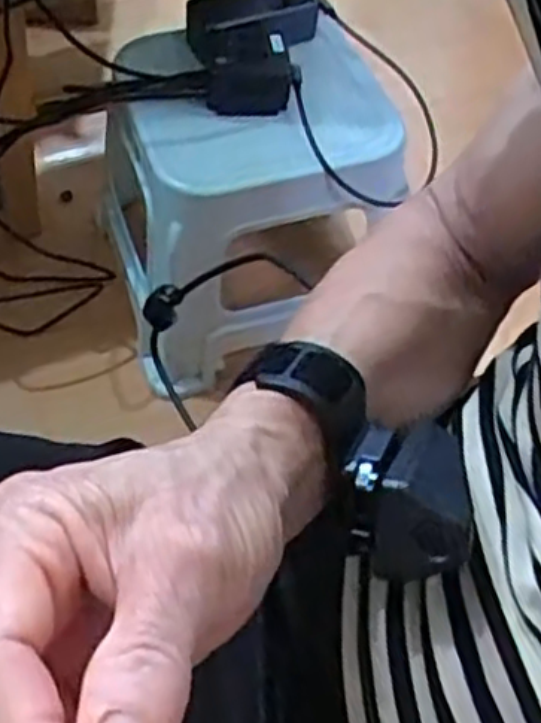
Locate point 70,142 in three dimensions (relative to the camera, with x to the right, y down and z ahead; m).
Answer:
(-0.278, -0.304, 1.221)

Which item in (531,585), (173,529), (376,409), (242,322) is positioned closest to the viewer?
(173,529)

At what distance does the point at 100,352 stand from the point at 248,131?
12.43 inches

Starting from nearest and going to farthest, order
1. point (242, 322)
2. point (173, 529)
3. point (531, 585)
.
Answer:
point (173, 529)
point (531, 585)
point (242, 322)

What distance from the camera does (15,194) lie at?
1.045m

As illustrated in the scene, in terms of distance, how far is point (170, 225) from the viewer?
81.2cm

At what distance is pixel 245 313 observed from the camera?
91.2 cm

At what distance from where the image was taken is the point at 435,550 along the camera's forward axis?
0.964ft

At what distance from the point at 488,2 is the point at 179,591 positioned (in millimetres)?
1477

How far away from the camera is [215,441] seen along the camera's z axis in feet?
0.879

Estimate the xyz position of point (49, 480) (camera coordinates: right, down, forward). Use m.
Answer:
(-0.059, 0.031, 0.242)

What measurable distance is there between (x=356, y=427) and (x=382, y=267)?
0.082m

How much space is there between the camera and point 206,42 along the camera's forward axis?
86.7cm

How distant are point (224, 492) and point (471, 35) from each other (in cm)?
137.9

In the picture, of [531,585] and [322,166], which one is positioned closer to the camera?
[531,585]

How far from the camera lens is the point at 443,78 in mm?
1427

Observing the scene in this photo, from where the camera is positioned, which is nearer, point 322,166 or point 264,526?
point 264,526

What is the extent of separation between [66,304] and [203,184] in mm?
283

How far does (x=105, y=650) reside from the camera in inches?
8.34

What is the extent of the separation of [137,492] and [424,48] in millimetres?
1379

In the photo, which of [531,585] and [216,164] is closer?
[531,585]

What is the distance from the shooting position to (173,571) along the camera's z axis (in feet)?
0.725

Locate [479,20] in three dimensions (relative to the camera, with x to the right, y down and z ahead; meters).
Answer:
(0.346, -0.566, 1.469)
